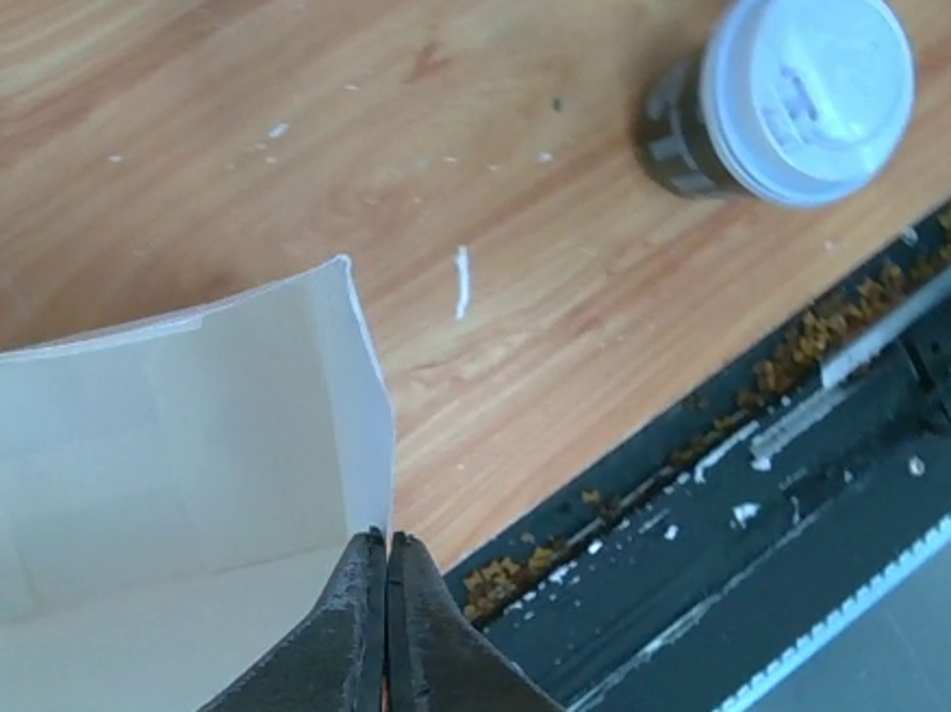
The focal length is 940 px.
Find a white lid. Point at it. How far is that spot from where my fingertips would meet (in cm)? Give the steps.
Where the fingertips would meet: pixel (388, 549), depth ≈ 14.9 cm
White lid: pixel (810, 61), depth ≈ 35.9 cm
Forward = object depth − fingertip depth = 35.9 − 14.9 = 21.0 cm
Right of the fingertips ≈ 16.1 cm
Down from the fingertips ≈ -16.3 cm
Straight-line distance = √(forward² + right² + down²) = √(21.0² + 16.1² + (-16.3)²) = 31.1 cm
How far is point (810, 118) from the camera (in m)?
0.362
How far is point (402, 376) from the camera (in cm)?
43.5
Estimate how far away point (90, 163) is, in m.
0.391
